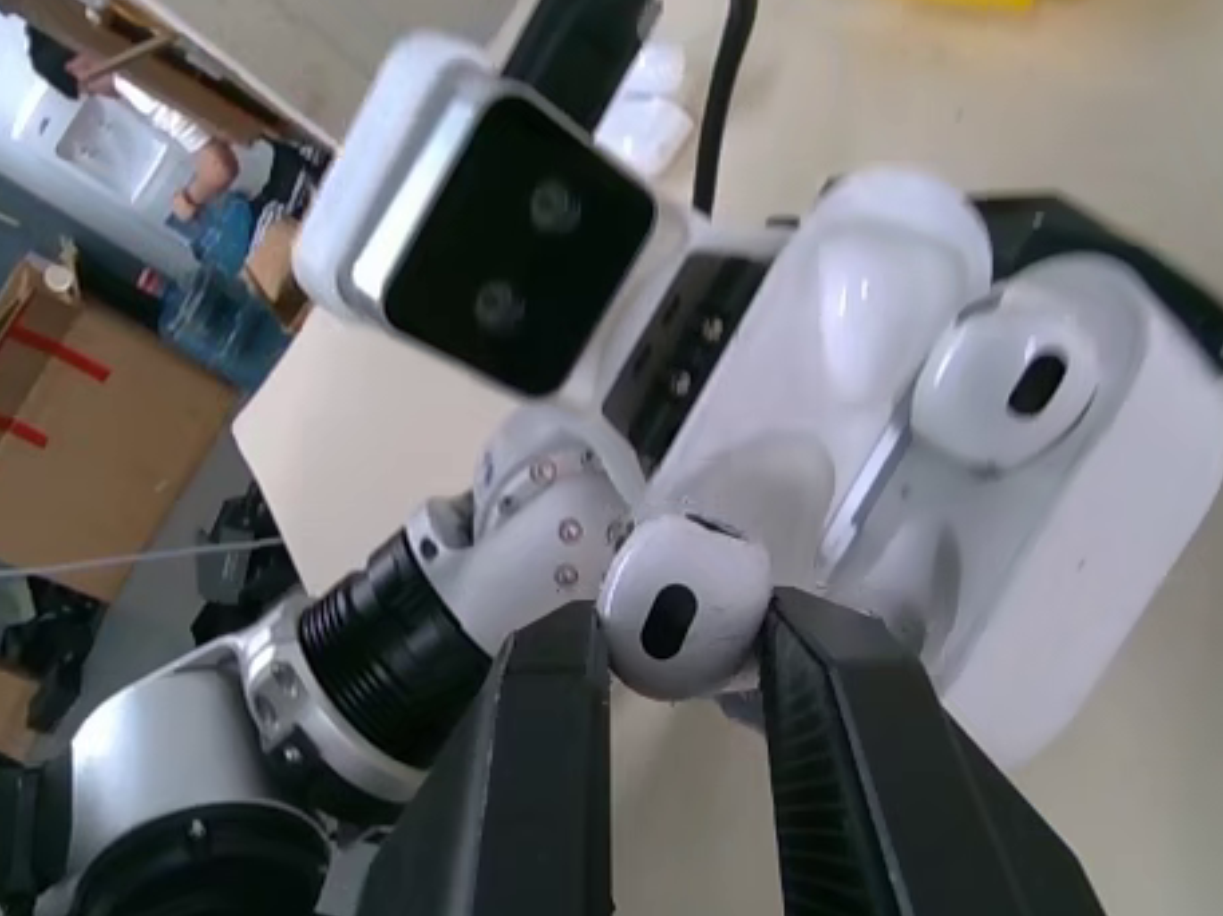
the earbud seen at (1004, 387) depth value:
120 millimeters
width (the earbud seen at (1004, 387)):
19 millimeters
